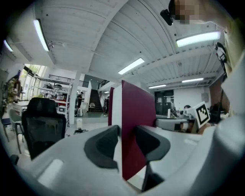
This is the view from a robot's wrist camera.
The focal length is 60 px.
(1) Say the depth of the spot at pixel column 158, row 111. Use metres. Roughly is fine.
Solution: 5.0
(2) Need the closer of the spot at pixel column 103, row 76 and the spot at pixel column 75, row 89 to the camera.
Solution: spot at pixel column 75, row 89
(3) What's the distance from my viewpoint to the spot at pixel column 87, row 126, in metres? Roughly is fine.
Solution: 2.2
(4) Which object has the greater depth, the spot at pixel column 165, row 59 or the spot at pixel column 75, row 66?
Solution: spot at pixel column 75, row 66
(5) Could you estimate how far the spot at pixel column 92, row 69 is from the camera, in metres? Roughly is fine.
Solution: 2.7
(6) what's the real distance the spot at pixel column 75, row 66 to the spot at pixel column 165, row 59
Use metres. Roughly is fine.
Solution: 4.1
